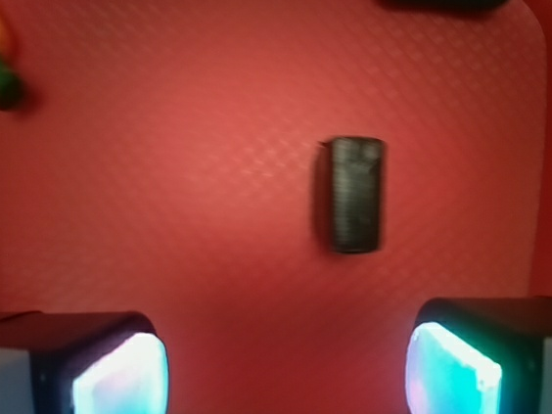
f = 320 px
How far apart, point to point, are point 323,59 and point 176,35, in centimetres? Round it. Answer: 8 cm
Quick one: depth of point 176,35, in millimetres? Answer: 175 mm
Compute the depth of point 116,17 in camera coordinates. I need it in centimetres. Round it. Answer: 17 cm
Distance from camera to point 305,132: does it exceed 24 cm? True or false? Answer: False
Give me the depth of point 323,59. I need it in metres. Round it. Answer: 0.18 m
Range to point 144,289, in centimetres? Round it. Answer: 17 cm
